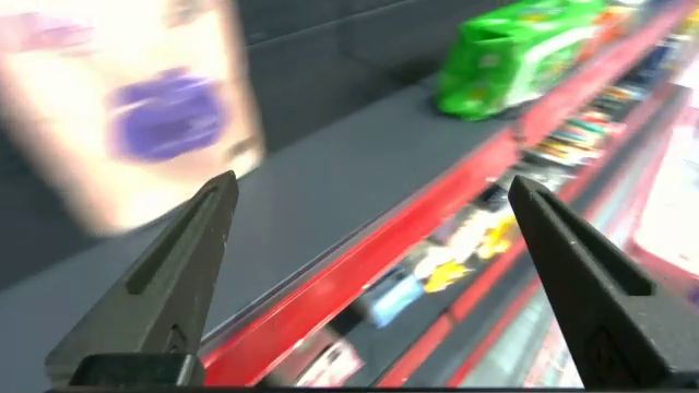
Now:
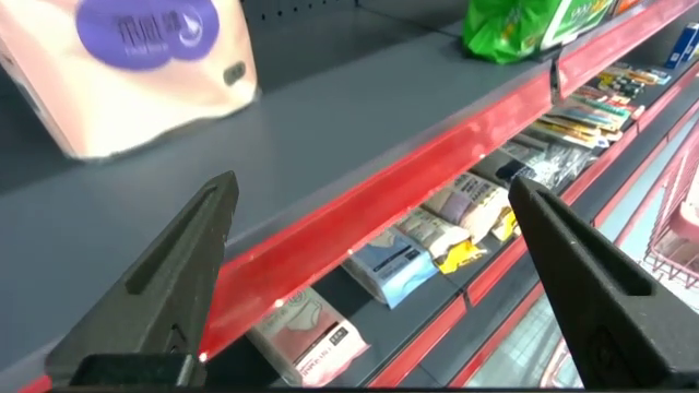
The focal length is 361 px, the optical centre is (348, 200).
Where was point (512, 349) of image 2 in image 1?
[498, 355]
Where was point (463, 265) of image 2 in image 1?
[448, 284]
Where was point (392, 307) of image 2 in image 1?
[383, 325]
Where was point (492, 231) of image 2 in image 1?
[475, 251]
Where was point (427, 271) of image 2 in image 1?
[413, 292]
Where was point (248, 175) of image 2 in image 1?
[252, 249]
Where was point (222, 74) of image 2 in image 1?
[226, 154]
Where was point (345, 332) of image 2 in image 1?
[339, 352]
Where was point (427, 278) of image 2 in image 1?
[414, 299]
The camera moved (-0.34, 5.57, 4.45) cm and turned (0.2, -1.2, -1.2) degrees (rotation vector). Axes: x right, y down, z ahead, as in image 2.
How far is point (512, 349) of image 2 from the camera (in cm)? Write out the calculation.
Match in image 1: (498, 355)
Lens distortion: small
Corrected for the turn = (498, 355) rotated by (-0.2, 1.2, 1.2) degrees = (504, 361)
Parallax in y = 361 - 349 = 12 px
Pixels from centre = 361 - 200 = 161 px
Depth = (focal length × move down - pixels from centre × move ahead) / parallax = (361 × 5.57 - 161 × 4.45) / 12 = (2010.77 - 716.45) / 12 = 1294.32 / 12 = 107.9 cm
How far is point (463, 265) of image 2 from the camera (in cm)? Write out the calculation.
Match in image 1: (448, 284)
Lens distortion: small
Corrected for the turn = (448, 284) rotated by (-0.2, 1.2, 1.2) degrees = (454, 288)
Parallax in y = 288 - 265 = 23 px
Pixels from centre = 288 - 200 = 88 px
Depth = (focal length × move down - pixels from centre × move ahead) / parallax = (361 × 5.57 - 88 × 4.45) / 23 = (2010.77 - 391.6) / 23 = 1619.17 / 23 = 70.4 cm
